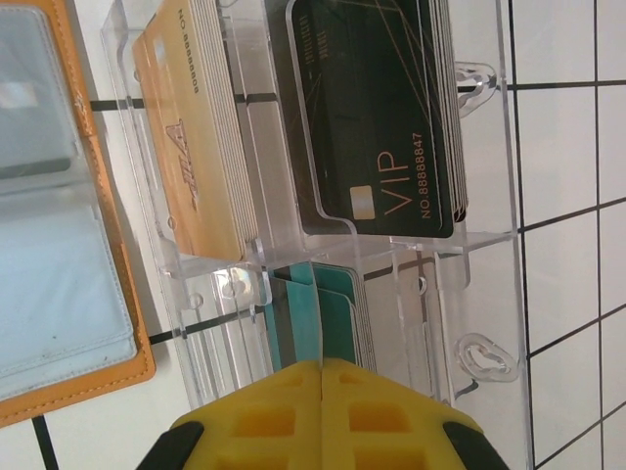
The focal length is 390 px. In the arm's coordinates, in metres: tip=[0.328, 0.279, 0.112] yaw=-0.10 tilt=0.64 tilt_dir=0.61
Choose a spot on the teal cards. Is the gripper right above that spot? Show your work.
Teal cards: pixel (337, 313)
Spot straight below the gripper: (215, 305)
Gap right in the picture ~ 0.021 m
Gap up in the picture ~ 0.008 m (as if seen from straight overhead; perspective puts the point's pixel below the landing spot)
Picture right, in the arm's axes = (cos(yaw), sin(yaw)) = (cos(-0.10), sin(-0.10)) = (0.995, -0.100)
Picture up, in the arm's axes = (-sin(yaw), cos(yaw)) = (0.100, 0.995)
Move = gap right * picture right + gap up * picture up = 0.021 * (0.995, -0.100) + 0.008 * (0.100, 0.995) = (0.022, 0.006) m
Target = tip + move = (0.328, 0.279) + (0.022, 0.006) = (0.350, 0.285) m
Length of the move = sqrt(0.022**2 + 0.006**2) = 0.023 m
Lined up (within 0.02 m)? 0.023 >= 0.02, so no
